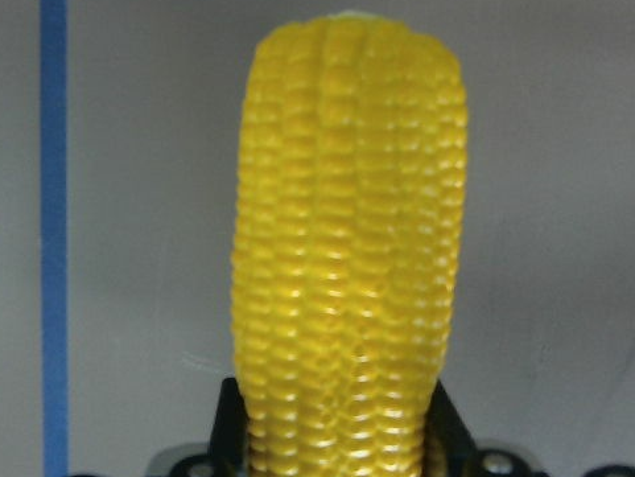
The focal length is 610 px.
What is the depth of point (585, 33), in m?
0.200
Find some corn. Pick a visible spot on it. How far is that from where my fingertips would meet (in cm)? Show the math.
Where the fingertips would meet: pixel (328, 413), depth ≈ 16.0 cm
Corn: pixel (351, 142), depth ≈ 13.2 cm
Ahead = object depth - fingertip depth = 13.2 - 16.0 = -2.8 cm
Right of the fingertips ≈ 0.3 cm
Down from the fingertips ≈ -6.9 cm
Straight-line distance = sqrt(ahead^2 + right^2 + down^2) = sqrt((-2.8)^2 + 0.3^2 + (-6.9)^2) = 7.5 cm
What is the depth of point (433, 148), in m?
0.134
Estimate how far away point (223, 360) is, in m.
0.217
